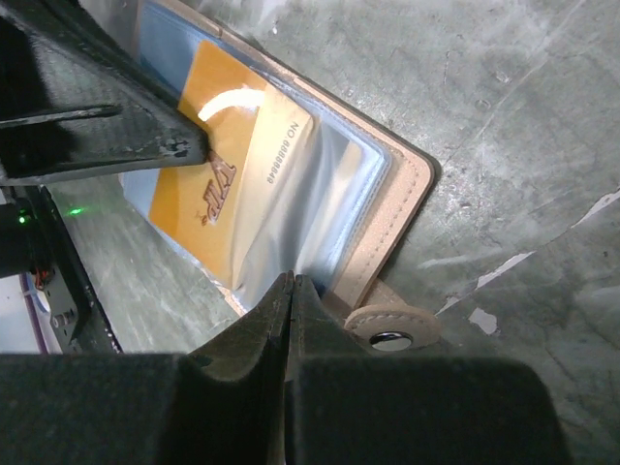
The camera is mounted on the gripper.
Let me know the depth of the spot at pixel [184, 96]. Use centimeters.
16.6 centimeters
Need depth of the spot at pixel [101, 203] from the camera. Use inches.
11.0 inches
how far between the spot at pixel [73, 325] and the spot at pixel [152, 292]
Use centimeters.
14.5 centimeters
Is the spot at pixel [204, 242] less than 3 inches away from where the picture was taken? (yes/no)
no
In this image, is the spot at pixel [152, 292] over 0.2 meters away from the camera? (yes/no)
yes
